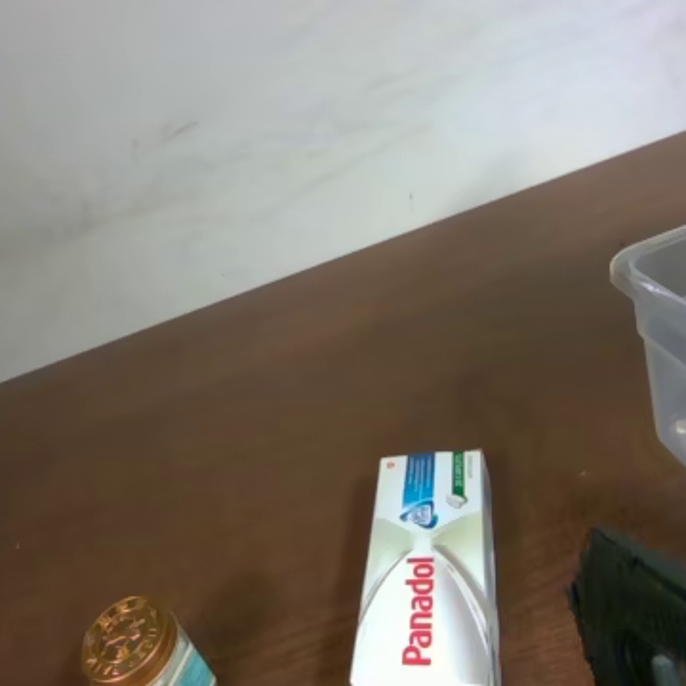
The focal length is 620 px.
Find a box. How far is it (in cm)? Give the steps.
Position in the image: (425, 627)
Endpoints: (366, 567), (492, 567)
Size in the image = 492 - 366 = 126 px
Real size: about 5.2 cm
Depth = focal length * real size / size in the image = 620 * 5.2 / 126 = 25.6 cm
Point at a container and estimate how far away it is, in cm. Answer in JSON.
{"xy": [138, 650], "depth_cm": 22.9}
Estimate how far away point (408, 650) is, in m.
0.228
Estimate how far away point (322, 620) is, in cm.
28.2
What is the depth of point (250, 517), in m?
0.355
